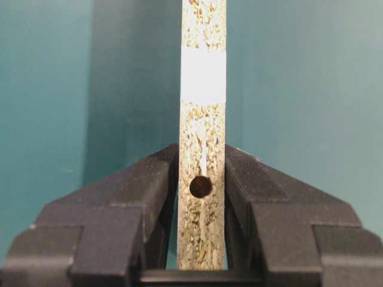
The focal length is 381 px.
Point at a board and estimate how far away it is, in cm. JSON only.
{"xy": [203, 90], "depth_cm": 12.6}
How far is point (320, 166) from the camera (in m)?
0.160
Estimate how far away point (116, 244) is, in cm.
7.1
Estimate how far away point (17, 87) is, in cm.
15.9
